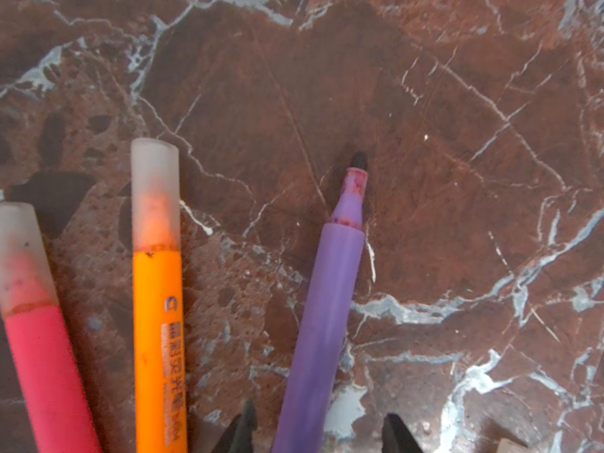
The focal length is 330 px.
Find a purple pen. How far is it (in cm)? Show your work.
Location: (298, 440)
Endpoints: (296, 343), (340, 352)
Span in the image = √((340 − 296)² + (352 − 343)²) = 45 px
Actual span ≈ 1.5 cm
Distance from the camera = focal length × actual span / span in the image = 330 × 1.5 / 45 = 11.0 cm
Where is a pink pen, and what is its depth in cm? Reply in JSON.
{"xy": [13, 247], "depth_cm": 10.9}
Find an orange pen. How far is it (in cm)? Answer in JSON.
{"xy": [155, 158], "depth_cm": 11.1}
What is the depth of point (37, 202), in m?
0.12
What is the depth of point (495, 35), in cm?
12.6
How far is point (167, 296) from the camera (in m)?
0.11
